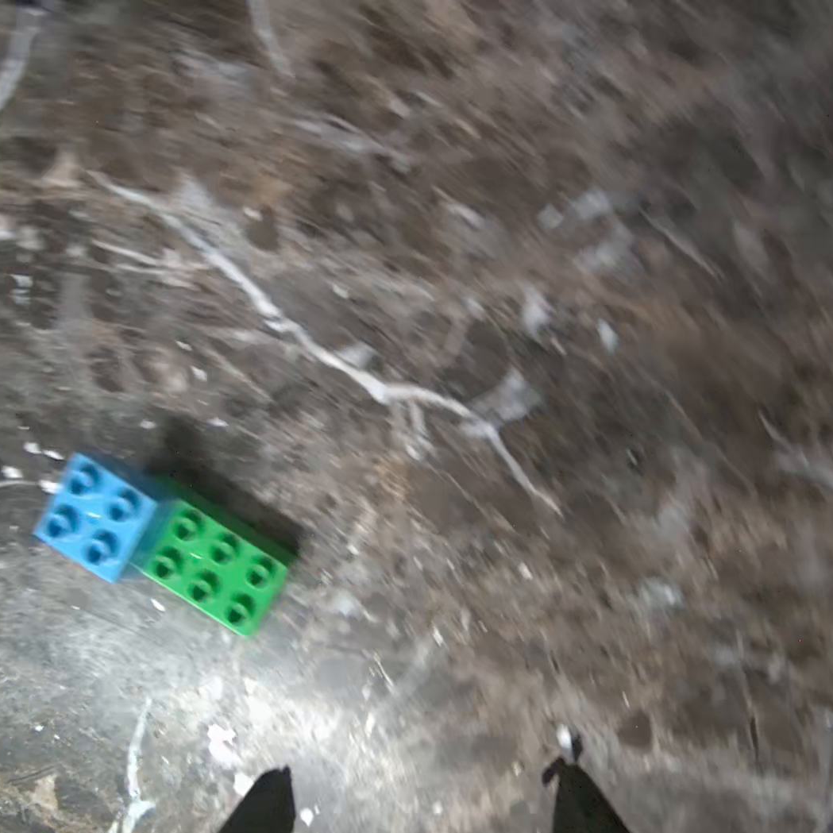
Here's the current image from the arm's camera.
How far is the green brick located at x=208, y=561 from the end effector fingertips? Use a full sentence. The gap between the jaw tips and the green brick located at x=208, y=561 is about 5.5 inches.
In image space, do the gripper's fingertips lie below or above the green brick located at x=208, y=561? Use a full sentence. The gripper's fingertips appear below the green brick located at x=208, y=561 in the image.
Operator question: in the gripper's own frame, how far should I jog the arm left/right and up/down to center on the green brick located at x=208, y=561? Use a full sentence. To center the green brick located at x=208, y=561 on the tool axis, the gripper moves 3.2 inches to the left and 1.1 inches down.
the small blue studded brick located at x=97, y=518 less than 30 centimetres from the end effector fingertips Yes.
